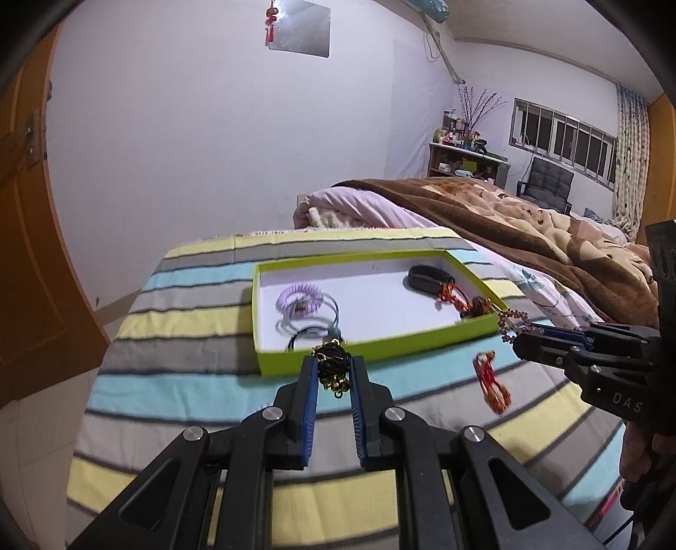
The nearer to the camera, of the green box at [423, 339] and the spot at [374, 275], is the green box at [423, 339].
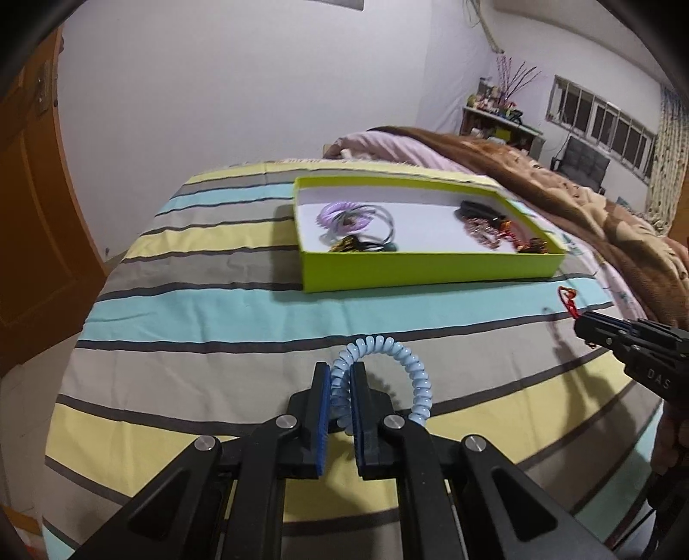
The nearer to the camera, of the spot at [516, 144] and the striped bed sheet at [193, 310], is the striped bed sheet at [193, 310].
